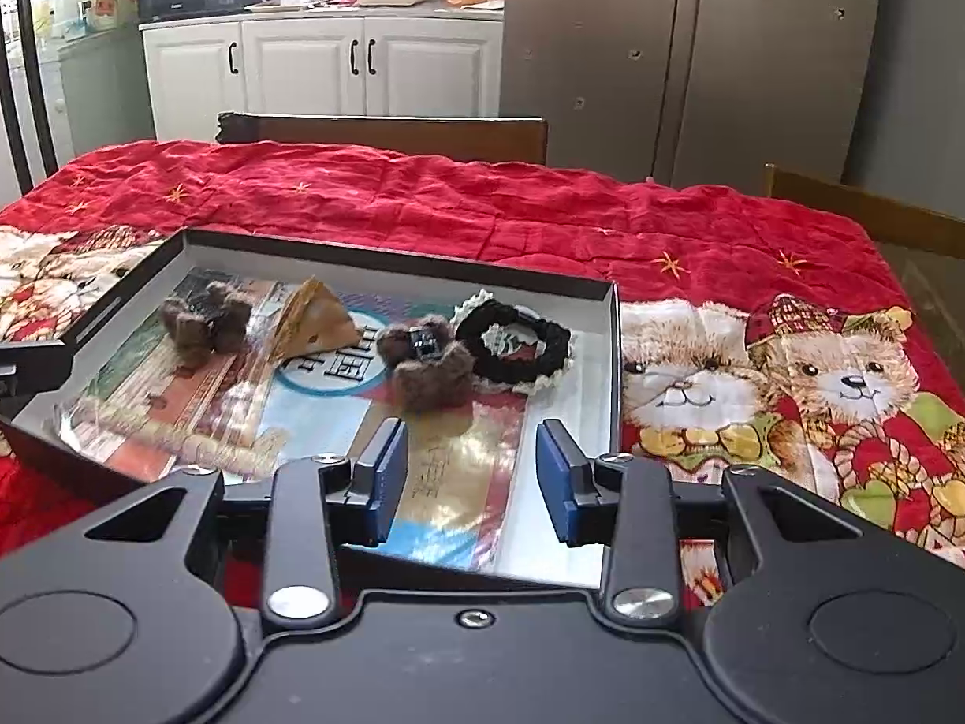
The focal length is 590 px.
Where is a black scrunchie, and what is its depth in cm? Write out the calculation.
Location: (493, 314)
Edges: (456, 326), (563, 367)
Span in the image = sqrt((563 - 456)**2 + (367 - 326)**2) = 115 px
True span ~ 6.4 cm
Distance = focal length * true span / span in the image = 590 * 6.4 / 115 = 32.8 cm
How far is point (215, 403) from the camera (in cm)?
30.7
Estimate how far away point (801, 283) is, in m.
0.432
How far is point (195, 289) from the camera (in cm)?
39.4
